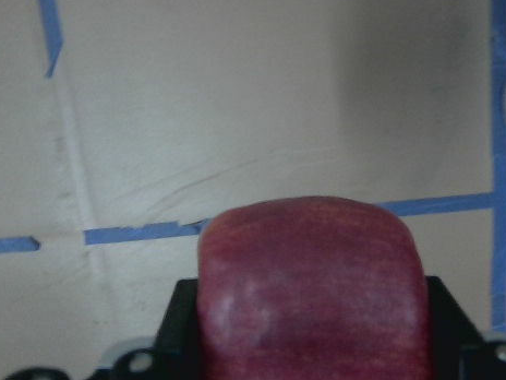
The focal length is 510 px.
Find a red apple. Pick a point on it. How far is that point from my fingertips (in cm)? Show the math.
Where the fingertips would meet: pixel (306, 301), depth ≈ 16.0 cm
Red apple: pixel (312, 293), depth ≈ 12.4 cm
Ahead = object depth − fingertip depth = 12.4 − 16.0 = -3.6 cm
Right of the fingertips ≈ -0.1 cm
Down from the fingertips ≈ -1.5 cm
Total distance = √(ahead² + right² + down²) = √((-3.6)² + (-0.1)² + (-1.5)²) = 3.9 cm
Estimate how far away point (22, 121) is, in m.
0.296
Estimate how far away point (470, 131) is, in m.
0.285
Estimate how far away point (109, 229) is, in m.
0.310
